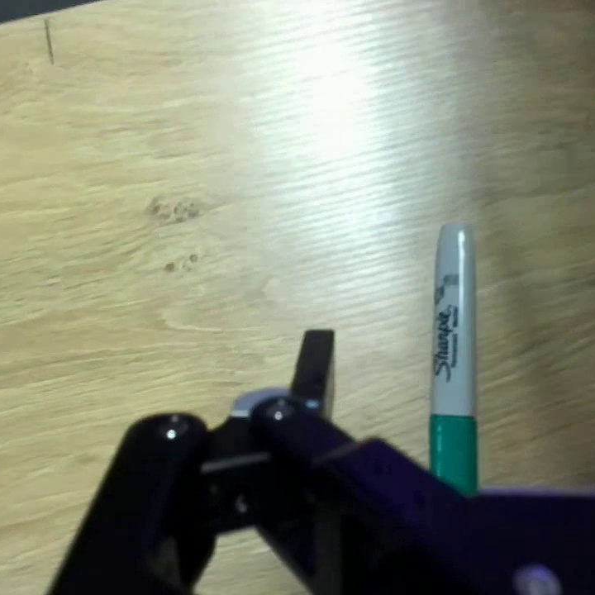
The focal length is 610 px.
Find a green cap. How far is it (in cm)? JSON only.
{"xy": [454, 449], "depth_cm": 26.5}
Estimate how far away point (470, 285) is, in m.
0.278
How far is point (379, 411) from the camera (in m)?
0.275
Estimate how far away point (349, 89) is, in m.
0.304
